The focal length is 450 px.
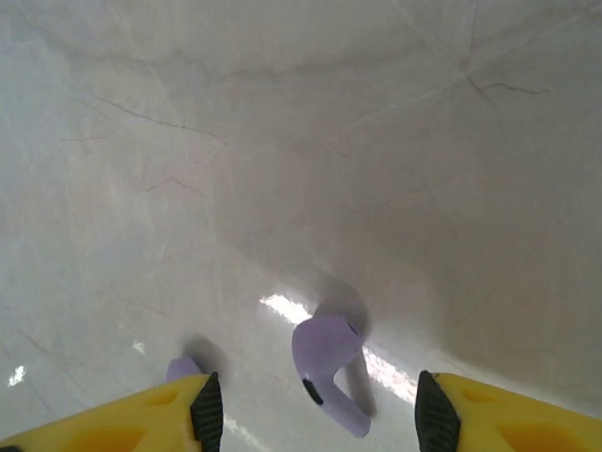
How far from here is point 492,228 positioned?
0.092 m

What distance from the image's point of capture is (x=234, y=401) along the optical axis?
0.132m

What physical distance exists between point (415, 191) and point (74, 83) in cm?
10.2

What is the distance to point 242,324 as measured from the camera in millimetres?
125

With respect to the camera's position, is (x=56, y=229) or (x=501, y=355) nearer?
(x=501, y=355)

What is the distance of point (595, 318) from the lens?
0.088 meters

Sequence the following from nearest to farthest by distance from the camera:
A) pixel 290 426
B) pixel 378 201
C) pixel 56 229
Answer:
1. pixel 378 201
2. pixel 290 426
3. pixel 56 229

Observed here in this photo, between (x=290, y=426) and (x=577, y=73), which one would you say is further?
(x=290, y=426)

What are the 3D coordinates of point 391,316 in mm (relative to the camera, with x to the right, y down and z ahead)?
(21, 21, 106)

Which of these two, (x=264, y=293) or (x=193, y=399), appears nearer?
(x=193, y=399)

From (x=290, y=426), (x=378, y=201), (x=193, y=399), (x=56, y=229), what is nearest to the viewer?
(x=193, y=399)

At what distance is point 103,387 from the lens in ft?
0.510

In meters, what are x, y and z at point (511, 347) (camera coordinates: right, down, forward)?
(0.046, 0.026, 0.096)

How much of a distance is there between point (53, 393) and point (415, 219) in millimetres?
151

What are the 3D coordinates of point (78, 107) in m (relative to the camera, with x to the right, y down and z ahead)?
(-0.065, -0.034, 0.132)

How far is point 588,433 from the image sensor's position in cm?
6.3

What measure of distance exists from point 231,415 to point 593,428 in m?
0.098

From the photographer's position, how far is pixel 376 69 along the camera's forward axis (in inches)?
3.74

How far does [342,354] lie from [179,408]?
42 millimetres

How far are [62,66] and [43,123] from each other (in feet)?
0.065

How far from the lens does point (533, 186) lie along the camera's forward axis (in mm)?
87

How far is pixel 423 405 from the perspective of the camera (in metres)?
0.086

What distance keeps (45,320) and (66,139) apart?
6.7cm
